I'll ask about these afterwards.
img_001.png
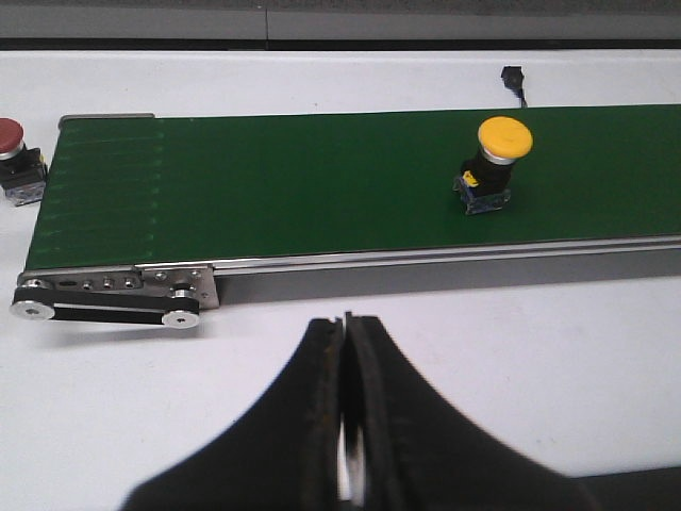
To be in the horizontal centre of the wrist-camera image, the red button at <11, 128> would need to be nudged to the right.
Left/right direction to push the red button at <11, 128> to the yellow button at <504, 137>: right.
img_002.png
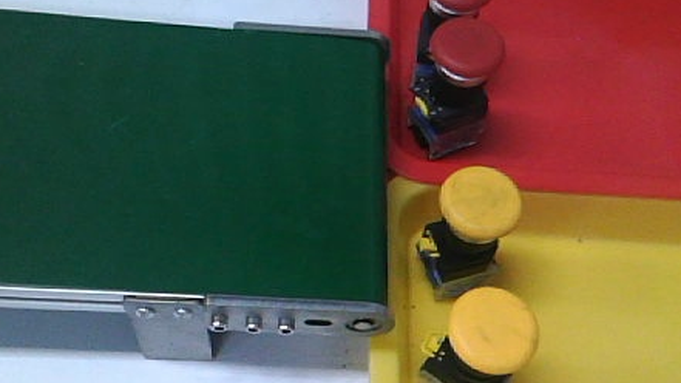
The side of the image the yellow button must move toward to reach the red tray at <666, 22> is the right.
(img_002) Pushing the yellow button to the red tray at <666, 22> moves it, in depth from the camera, farther
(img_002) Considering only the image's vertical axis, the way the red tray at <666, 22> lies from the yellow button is up.
